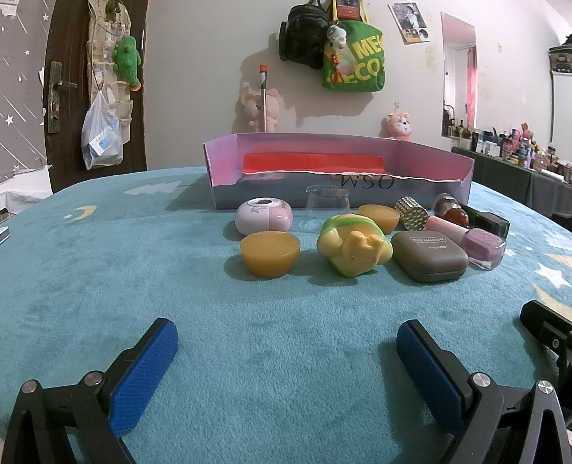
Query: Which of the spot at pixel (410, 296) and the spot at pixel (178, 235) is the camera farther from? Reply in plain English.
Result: Probably the spot at pixel (178, 235).
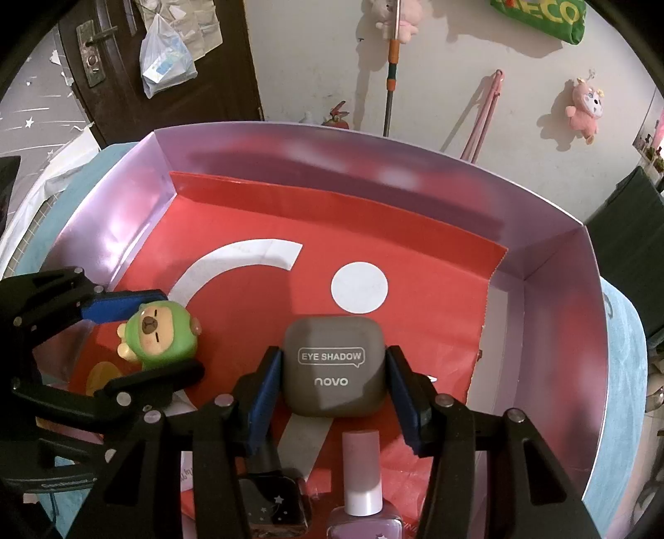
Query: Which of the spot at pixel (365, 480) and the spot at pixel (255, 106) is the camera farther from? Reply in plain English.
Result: Probably the spot at pixel (255, 106).
